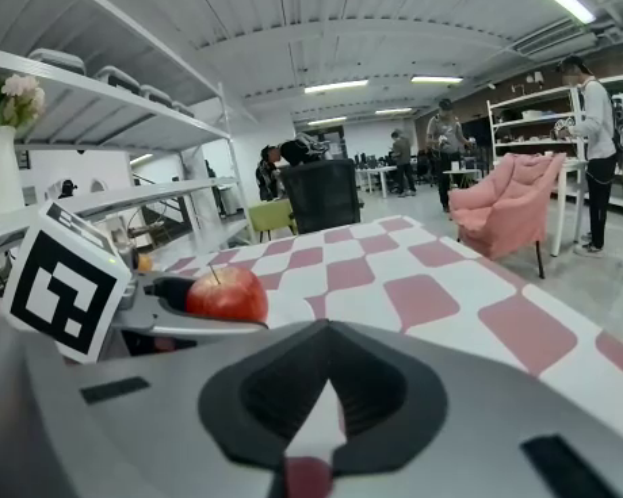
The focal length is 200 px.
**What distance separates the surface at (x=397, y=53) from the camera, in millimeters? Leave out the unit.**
2425

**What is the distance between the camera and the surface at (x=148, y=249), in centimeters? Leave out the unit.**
345.0

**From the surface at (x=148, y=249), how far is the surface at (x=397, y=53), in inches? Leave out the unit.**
228.2

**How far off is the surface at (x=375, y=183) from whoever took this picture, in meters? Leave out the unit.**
5.052

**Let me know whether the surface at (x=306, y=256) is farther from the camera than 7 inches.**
yes

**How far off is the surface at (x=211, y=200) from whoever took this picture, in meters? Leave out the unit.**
2.193

